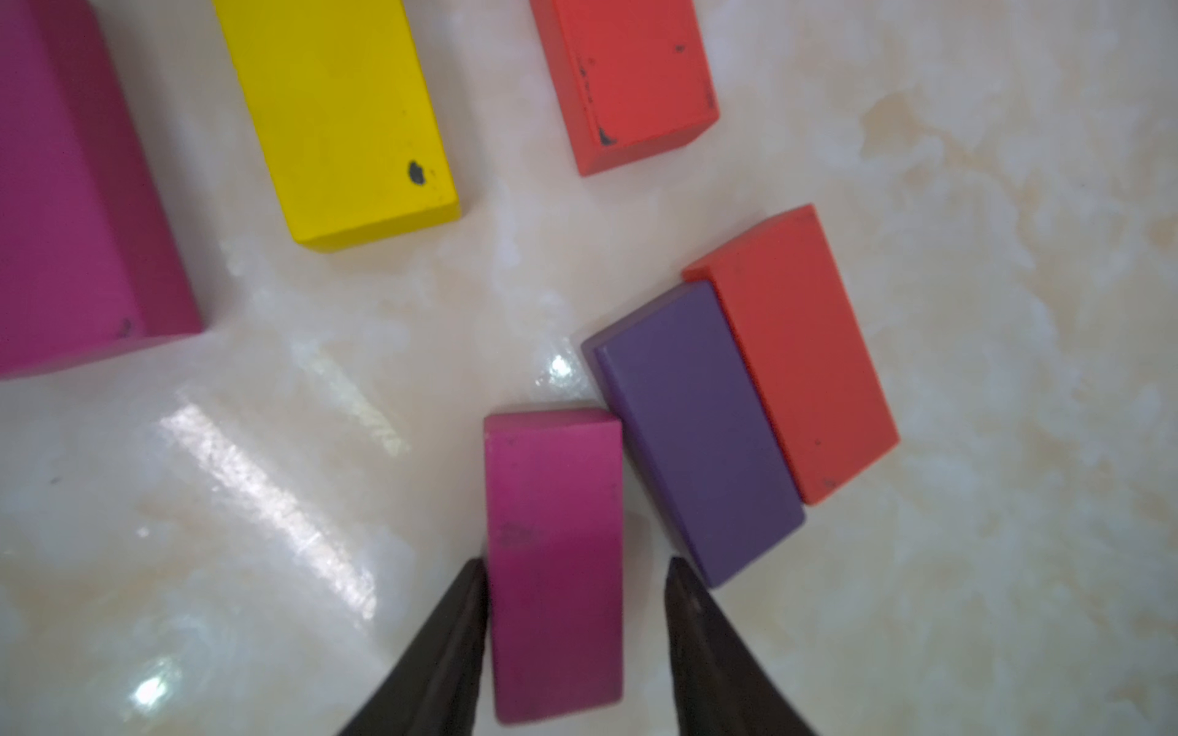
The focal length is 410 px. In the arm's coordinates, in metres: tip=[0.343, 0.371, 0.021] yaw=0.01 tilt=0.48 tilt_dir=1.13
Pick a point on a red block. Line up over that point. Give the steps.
Red block: pixel (623, 49)
Spot straight below the gripper: (578, 587)
Gap right in the picture ≈ 0.006 m
Gap up in the picture ≈ 0.107 m
Picture right, in the arm's axes = (cos(yaw), sin(yaw)) = (cos(0.01), sin(0.01)) = (1.000, 0.010)
Picture up, in the arm's axes = (-sin(yaw), cos(yaw)) = (-0.010, 1.000)
Move = gap right × picture right + gap up × picture up = 0.006 × (1.000, 0.010) + 0.107 × (-0.010, 1.000) = (0.005, 0.107) m
Target = tip + move = (0.343, 0.371) + (0.005, 0.107) = (0.348, 0.478) m
Distance to move = √(0.005² + 0.107²) = 0.107 m
Lined up before moving (within 0.02 m)? 0.107 ≥ 0.02, so no
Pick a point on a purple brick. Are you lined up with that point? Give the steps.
Purple brick: pixel (664, 361)
Spot straight below the gripper: (578, 587)
Gap right in the picture ≈ 0.016 m
Gap up in the picture ≈ 0.049 m
Picture right, in the arm's axes = (cos(yaw), sin(yaw)) = (cos(0.01), sin(0.01)) = (1.000, 0.010)
Picture up, in the arm's axes = (-sin(yaw), cos(yaw)) = (-0.010, 1.000)
Move = gap right × picture right + gap up × picture up = 0.016 × (1.000, 0.010) + 0.049 × (-0.010, 1.000) = (0.016, 0.049) m
Target = tip + move = (0.343, 0.371) + (0.016, 0.049) = (0.359, 0.420) m
Distance to move = √(0.016² + 0.049²) = 0.052 m
Lined up (within 0.02 m)? 0.052 ≥ 0.02, so no
